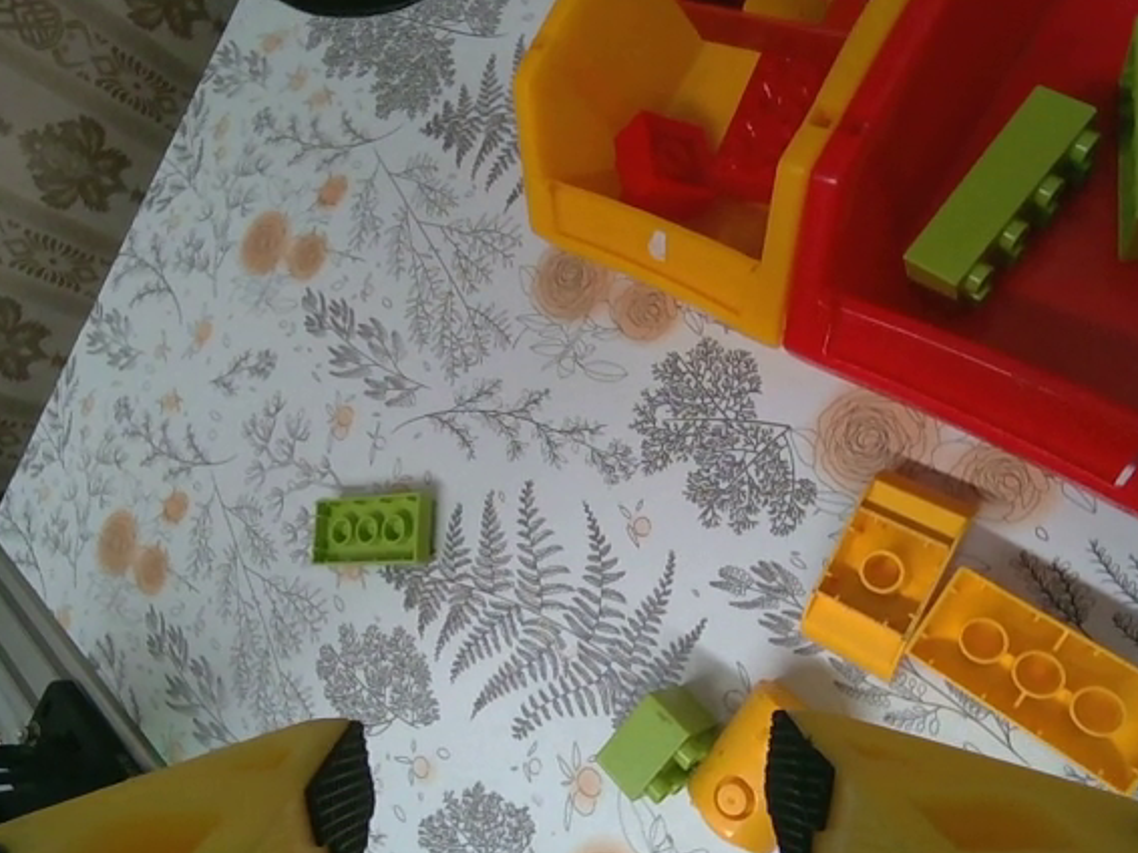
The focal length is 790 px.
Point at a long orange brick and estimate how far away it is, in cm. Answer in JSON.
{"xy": [1040, 680], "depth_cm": 22.0}
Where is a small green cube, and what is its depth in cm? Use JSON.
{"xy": [656, 739], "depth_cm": 25.9}
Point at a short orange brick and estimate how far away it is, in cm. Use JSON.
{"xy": [889, 570], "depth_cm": 24.4}
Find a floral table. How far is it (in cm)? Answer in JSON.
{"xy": [212, 373], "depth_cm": 46.1}
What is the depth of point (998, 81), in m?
0.264
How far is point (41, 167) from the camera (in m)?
0.541
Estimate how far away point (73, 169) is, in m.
0.556
